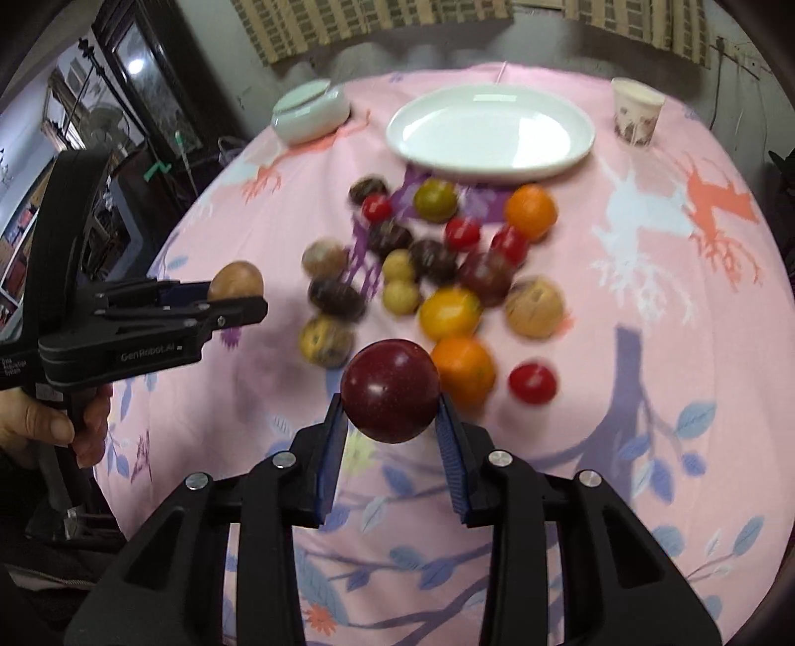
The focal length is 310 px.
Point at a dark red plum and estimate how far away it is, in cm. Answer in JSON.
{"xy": [391, 391], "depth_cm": 10.5}
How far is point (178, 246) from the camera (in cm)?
38.5
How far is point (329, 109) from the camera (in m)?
0.395
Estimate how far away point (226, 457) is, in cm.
21.5
